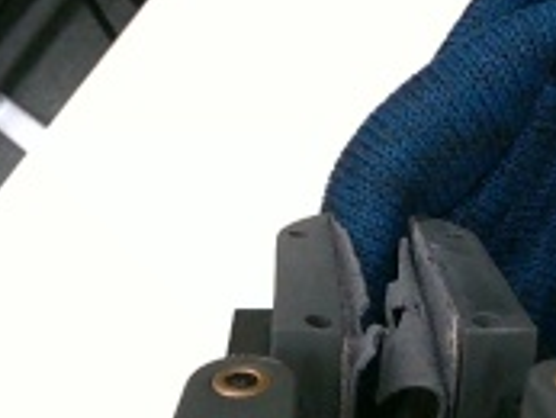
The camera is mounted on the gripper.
camera-to-point 236,213 distance (centimeters): 31
point 310,252 camera range (centimeters): 10
viewer distance to point 207,62 (centimeters): 37
real distance point 207,62 to point 101,120 (centimeters): 7
point 101,120 camera depth (centimeters): 39
depth to point 213,91 (centimeters): 36
